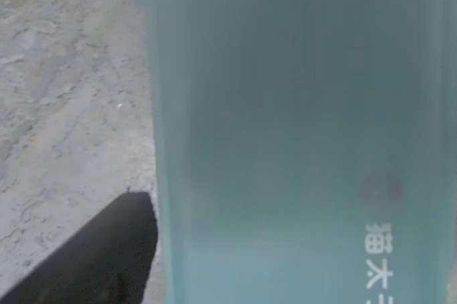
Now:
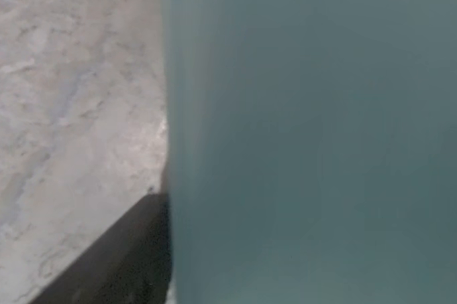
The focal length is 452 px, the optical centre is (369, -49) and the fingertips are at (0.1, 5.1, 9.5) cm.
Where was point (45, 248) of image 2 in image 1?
[26, 199]
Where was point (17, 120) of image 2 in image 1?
[9, 99]
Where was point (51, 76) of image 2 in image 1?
[36, 66]
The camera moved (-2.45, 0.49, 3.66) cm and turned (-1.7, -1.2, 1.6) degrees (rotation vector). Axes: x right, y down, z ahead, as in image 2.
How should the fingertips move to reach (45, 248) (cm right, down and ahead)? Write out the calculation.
In image 1: (26, 199)
Lens distortion: small
Corrected for the turn = (26, 199) rotated by (1.7, 1.2, -1.6) degrees = (53, 187)
Shift in y = 187 - 248 = -61 px
Pixels from centre = 187 - (-49) = 236 px
Depth = (focal length × move down - pixels from centre × move ahead) / shift = (452 × 0.49 - 236 × 3.66) / (-61) = (221.48 - 863.76) / (-61) = -642.28 / (-61) = 10.5 cm
Right of the camera ≈ -7.6 cm
Down from the camera ≈ 6.5 cm
Offset = (right, down, depth) - fingertips = (-7.6, 6.5, 10.5) - (0.1, 5.1, 9.5) = (-7.7, 1.4, 1.0) cm
Between the fingers? no
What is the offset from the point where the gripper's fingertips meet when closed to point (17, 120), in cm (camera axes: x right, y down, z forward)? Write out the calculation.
In image 1: (9, 99)
Lens distortion: small, but non-square pixels can throw off triangulation
Depth by eye ≈ 9.7 cm
Right of the camera ≈ -7.6 cm
Down from the camera ≈ 3.4 cm
Offset = (right, down, depth) - fingertips = (-7.6, 3.4, 9.7) - (0.1, 5.1, 9.5) = (-7.7, -1.7, 0.2) cm
Between the fingers? no
